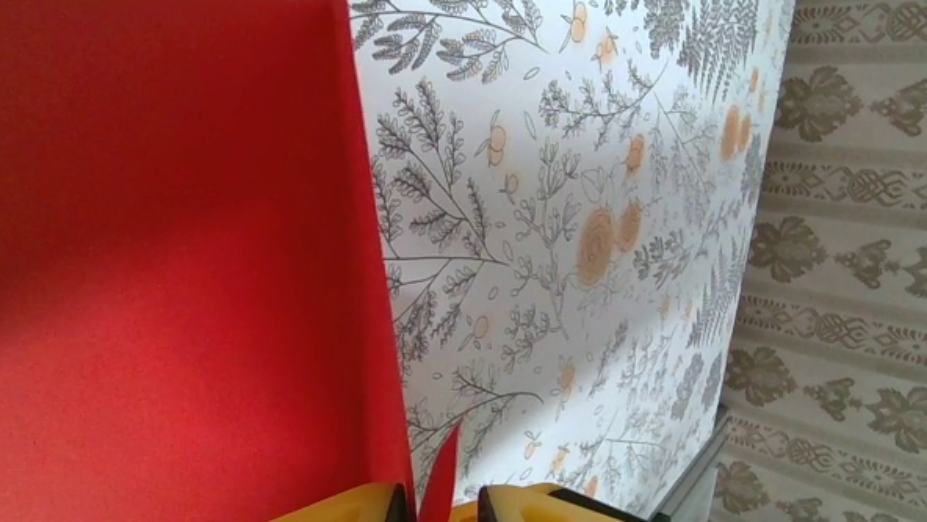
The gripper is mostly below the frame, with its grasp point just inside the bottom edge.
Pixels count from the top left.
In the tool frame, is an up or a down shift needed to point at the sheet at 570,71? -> up
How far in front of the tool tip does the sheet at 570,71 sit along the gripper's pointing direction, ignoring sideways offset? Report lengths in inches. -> 7.4 in
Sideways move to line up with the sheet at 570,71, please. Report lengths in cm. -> 5.3 cm to the right
